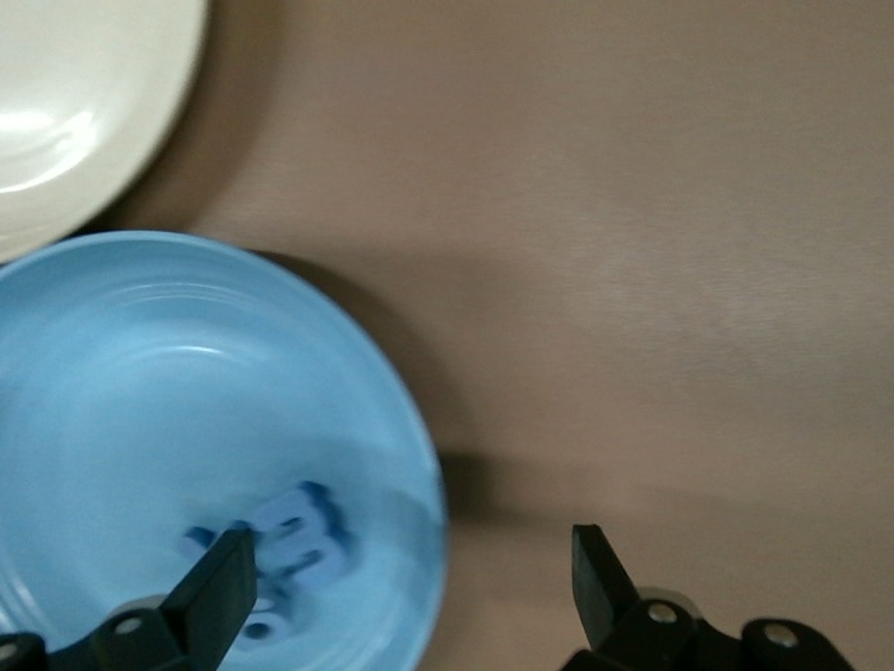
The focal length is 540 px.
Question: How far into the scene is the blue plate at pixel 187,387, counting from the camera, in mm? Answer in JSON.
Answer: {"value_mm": 198}

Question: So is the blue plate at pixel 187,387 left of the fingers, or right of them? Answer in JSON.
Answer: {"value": "left"}

